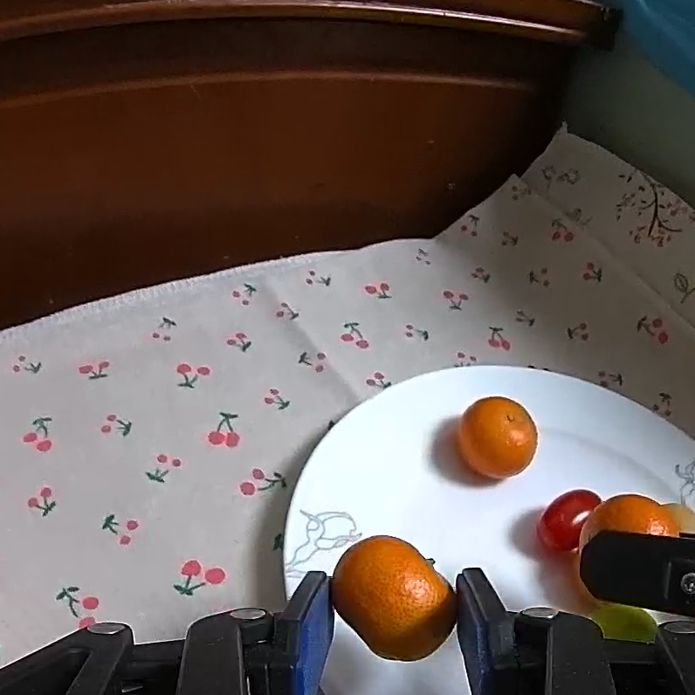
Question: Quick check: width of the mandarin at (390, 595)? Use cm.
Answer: Roughly 3.0 cm

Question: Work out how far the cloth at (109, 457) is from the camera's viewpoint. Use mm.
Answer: Roughly 235 mm

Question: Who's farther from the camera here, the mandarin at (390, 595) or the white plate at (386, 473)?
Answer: The white plate

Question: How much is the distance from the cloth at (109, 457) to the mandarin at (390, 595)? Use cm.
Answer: Roughly 14.9 cm

